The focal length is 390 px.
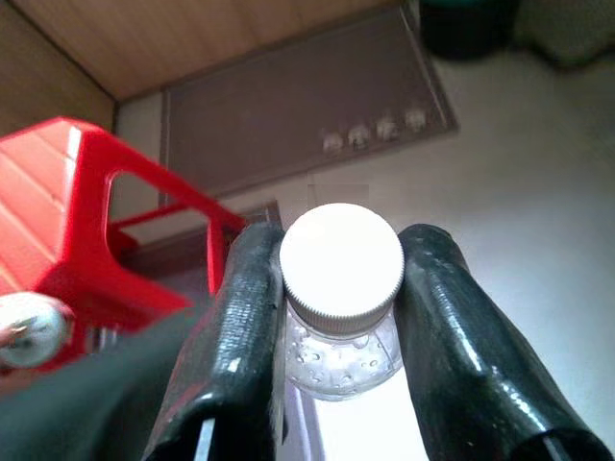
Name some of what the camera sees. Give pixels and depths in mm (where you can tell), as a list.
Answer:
- floor (500,174): 829 mm
- clear bottle (341,317)

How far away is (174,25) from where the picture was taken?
3.401 feet

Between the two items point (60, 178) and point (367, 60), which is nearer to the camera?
point (60, 178)

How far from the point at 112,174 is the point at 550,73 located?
91.6 centimetres

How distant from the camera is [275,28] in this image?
3.562ft

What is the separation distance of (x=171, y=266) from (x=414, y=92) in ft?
2.30

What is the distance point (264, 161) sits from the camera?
963mm

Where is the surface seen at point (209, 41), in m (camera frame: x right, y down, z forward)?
(-0.293, -0.531, 1.097)

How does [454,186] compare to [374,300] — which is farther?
[454,186]

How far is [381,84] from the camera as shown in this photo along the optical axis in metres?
0.96

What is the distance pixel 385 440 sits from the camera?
680mm

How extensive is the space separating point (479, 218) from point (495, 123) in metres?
0.22

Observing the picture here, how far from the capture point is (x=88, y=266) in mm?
479

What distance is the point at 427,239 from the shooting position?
85mm

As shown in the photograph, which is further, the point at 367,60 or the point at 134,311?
the point at 367,60

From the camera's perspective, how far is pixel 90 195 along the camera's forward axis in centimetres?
51.2

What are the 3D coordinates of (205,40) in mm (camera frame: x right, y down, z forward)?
(-303, -533, 1096)

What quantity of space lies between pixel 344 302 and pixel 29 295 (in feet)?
1.59
